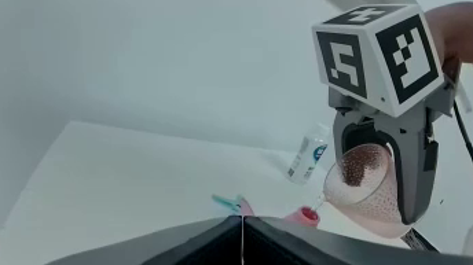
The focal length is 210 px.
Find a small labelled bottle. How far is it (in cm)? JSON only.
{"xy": [315, 142], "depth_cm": 53.6}
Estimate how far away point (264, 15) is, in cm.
57.0
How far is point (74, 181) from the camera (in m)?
0.292
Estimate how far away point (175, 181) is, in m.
0.404
